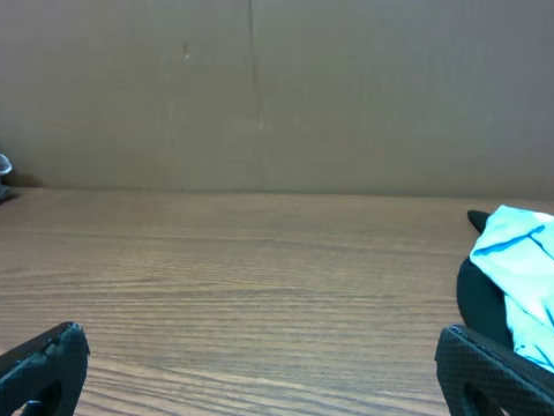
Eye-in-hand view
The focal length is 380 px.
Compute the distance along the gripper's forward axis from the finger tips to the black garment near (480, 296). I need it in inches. 8.9
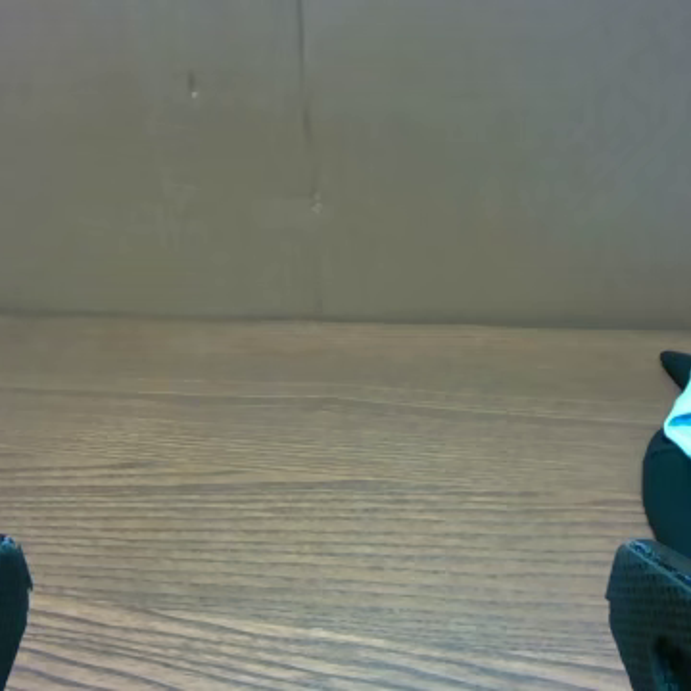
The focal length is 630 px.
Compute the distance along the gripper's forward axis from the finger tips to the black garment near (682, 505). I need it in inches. 8.5
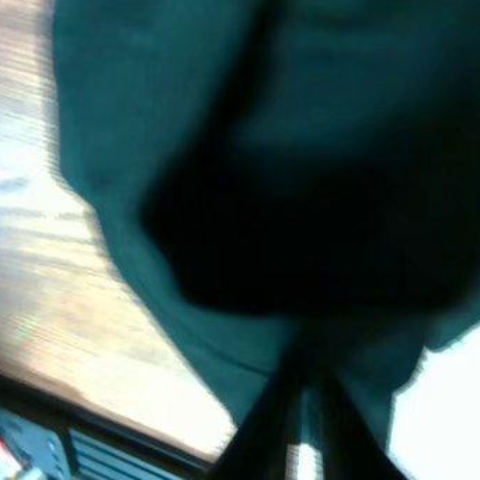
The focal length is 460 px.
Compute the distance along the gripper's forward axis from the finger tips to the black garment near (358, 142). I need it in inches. 4.0
